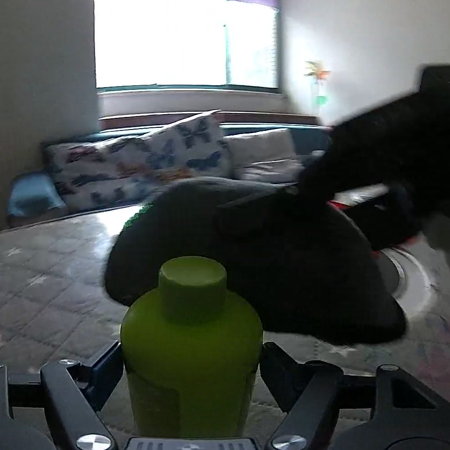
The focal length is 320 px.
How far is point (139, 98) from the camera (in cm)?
196.9
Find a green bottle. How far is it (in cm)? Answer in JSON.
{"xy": [191, 339], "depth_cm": 10.7}
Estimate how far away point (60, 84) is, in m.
1.36
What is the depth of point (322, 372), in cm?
9.2
